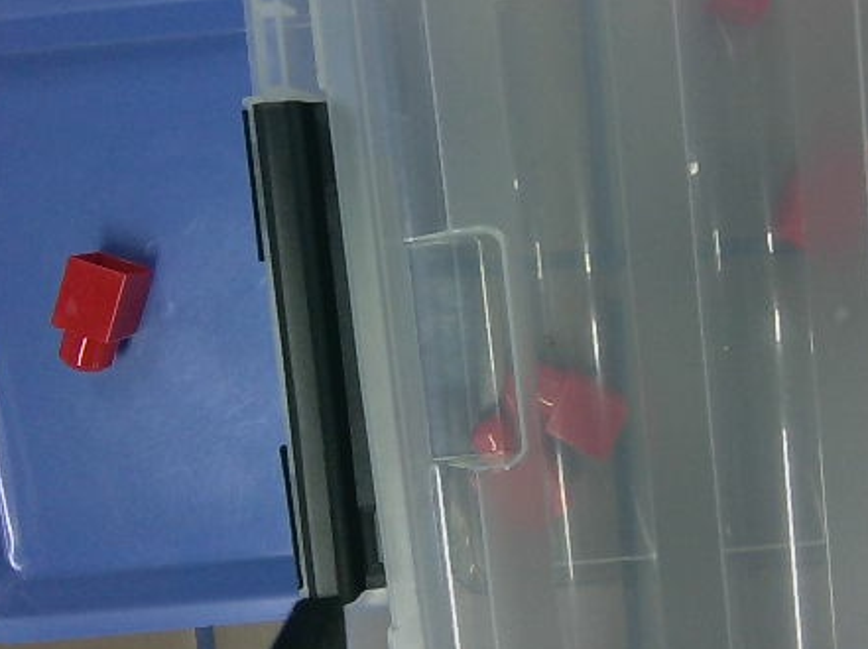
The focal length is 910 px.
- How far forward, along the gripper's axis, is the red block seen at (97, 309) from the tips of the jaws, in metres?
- about 0.291 m
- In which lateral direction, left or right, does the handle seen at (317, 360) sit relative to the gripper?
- left
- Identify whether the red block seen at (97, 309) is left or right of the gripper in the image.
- left
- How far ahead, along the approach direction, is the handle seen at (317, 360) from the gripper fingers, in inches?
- about 6.0 in
